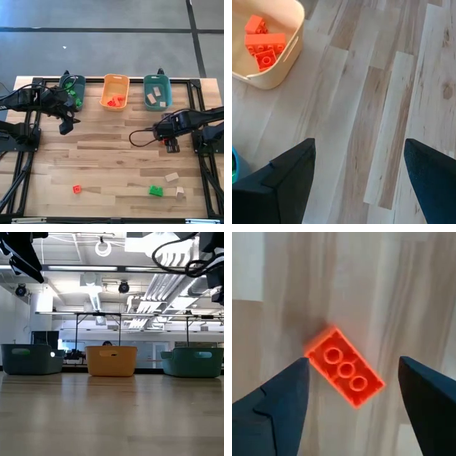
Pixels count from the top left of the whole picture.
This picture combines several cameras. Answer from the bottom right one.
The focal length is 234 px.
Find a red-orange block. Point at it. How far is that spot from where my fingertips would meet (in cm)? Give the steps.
Where the fingertips would meet: at (356, 366), depth ≈ 10.9 cm
Red-orange block: at (344, 375), depth ≈ 17.7 cm
Forward = object depth − fingertip depth = 17.7 − 10.9 = 6.8 cm
Right of the fingertips ≈ -0.3 cm
Down from the fingertips ≈ 1.8 cm
Total distance = √(forward² + right² + down²) = √(6.8² + (-0.3)² + 1.8²) = 7.0 cm
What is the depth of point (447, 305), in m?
0.20
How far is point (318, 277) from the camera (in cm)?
18.0
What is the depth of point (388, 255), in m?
0.18
